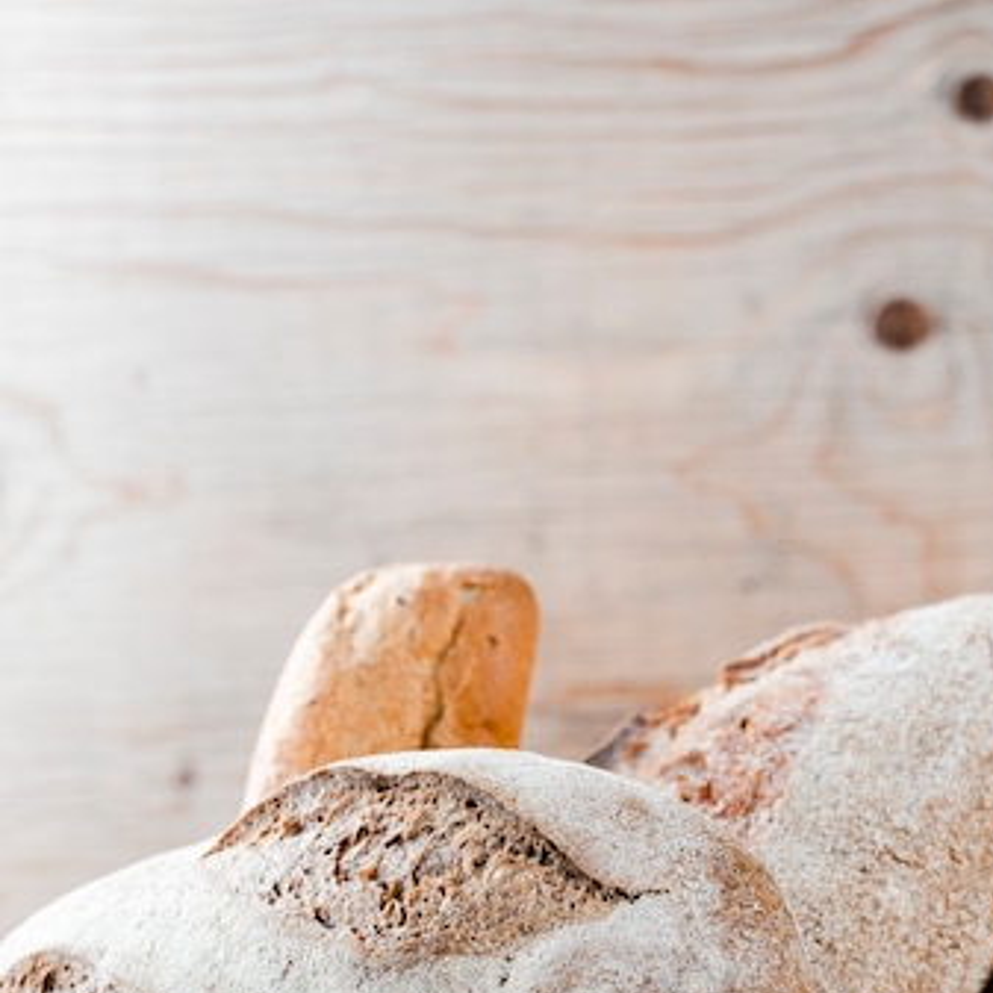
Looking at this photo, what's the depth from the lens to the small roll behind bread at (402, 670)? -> The photo places the small roll behind bread at (402, 670) at a depth of 89.4 cm.
